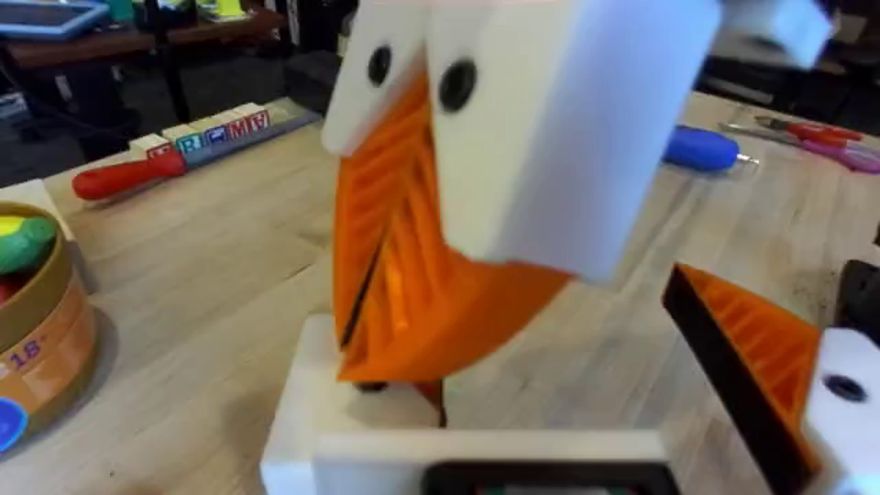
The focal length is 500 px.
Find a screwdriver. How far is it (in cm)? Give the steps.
Location: (701, 150)
Edges: (708, 170), (717, 134)
Size in pixels = √((717 − 708)² + (170 − 134)²) = 37 px
Real size ≈ 4.3 cm
Distance = focal length × real size / size in pixels = 500 × 4.3 / 37 = 58.1 cm
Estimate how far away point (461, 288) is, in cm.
10.8
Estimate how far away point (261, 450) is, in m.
0.30
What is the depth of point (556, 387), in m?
0.35
